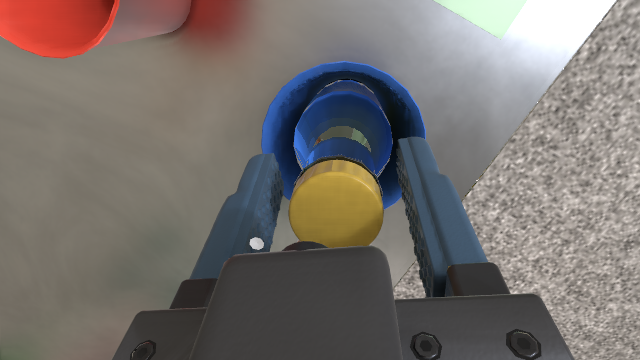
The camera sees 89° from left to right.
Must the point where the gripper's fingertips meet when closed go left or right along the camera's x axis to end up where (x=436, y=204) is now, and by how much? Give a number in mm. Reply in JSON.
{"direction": "right", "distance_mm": 24}

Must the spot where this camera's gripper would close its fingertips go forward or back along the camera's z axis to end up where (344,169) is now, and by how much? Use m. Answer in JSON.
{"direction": "back", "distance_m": 0.031}

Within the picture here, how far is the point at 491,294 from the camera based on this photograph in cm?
6.3

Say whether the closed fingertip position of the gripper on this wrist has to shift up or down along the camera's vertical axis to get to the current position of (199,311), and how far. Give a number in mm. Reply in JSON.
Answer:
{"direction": "down", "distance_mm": 32}

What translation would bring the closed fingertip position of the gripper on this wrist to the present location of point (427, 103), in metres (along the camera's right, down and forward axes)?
(0.078, -0.054, 0.128)

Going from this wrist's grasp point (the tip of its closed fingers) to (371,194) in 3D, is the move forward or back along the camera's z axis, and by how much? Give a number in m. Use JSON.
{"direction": "back", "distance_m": 0.031}

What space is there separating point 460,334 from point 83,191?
0.366 metres

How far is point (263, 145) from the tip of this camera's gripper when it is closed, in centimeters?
6.0

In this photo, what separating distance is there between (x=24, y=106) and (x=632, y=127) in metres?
1.510

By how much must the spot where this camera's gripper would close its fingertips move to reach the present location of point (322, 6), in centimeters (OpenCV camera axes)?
(-0.5, -12.0, 10.9)

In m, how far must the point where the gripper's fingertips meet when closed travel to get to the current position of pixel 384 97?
0.107

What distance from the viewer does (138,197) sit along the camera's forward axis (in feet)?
1.028

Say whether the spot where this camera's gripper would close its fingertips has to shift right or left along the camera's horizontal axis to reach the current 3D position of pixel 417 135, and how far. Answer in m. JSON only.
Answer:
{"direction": "right", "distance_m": 0.043}

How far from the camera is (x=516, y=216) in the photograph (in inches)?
48.20

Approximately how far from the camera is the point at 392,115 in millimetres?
215

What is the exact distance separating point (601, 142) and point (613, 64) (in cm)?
25.1

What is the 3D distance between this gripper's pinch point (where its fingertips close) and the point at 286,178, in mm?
67

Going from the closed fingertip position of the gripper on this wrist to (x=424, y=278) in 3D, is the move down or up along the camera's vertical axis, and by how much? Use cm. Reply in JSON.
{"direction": "down", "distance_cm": 3.2}

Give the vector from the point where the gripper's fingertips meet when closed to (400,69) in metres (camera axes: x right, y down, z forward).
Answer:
(0.055, -0.078, 0.120)

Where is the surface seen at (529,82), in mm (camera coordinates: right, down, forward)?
(156, -73, 243)
